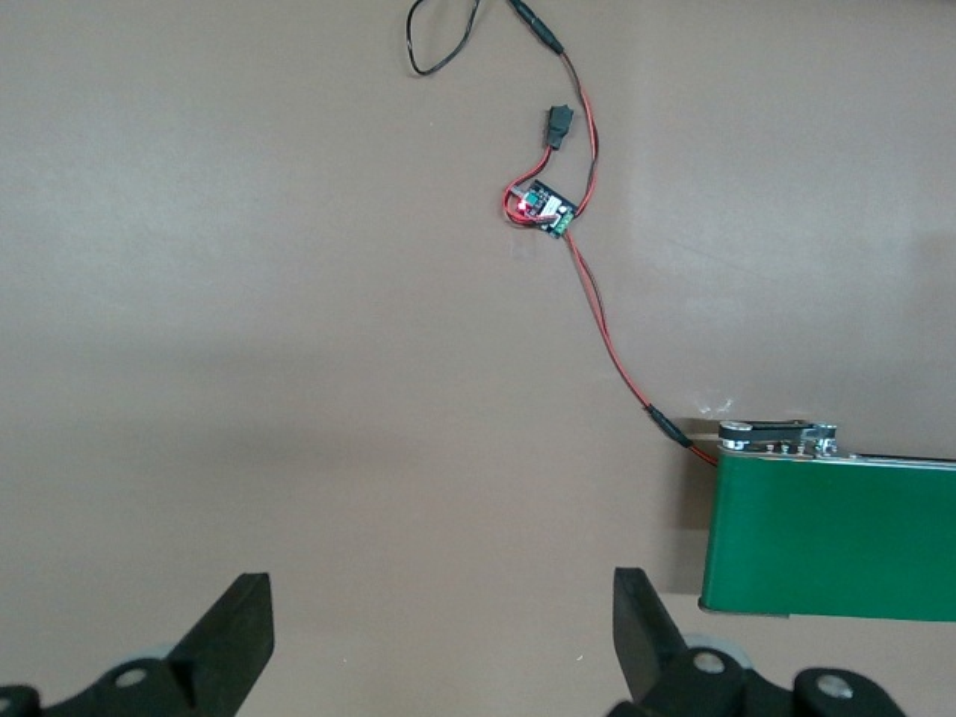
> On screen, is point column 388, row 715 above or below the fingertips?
Below
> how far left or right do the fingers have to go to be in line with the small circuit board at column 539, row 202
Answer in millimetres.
Right: 63 millimetres
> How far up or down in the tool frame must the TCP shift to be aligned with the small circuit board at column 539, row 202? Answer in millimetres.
Up: 181 millimetres
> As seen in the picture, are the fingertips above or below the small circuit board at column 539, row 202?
Below
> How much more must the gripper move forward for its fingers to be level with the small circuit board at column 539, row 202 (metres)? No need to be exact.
Approximately 0.40 metres
